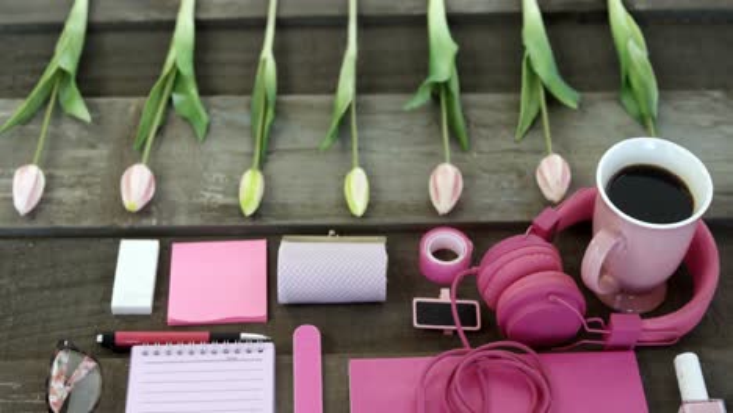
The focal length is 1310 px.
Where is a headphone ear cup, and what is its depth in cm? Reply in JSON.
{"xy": [542, 310], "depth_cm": 95.8}
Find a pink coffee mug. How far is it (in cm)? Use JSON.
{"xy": [636, 241], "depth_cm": 95.0}
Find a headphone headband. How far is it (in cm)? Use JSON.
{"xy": [635, 323], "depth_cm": 97.9}
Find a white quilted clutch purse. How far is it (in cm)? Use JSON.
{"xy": [332, 269], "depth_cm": 100.6}
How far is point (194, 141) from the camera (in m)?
1.098
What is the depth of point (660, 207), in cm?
96.1
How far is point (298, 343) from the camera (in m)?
1.000
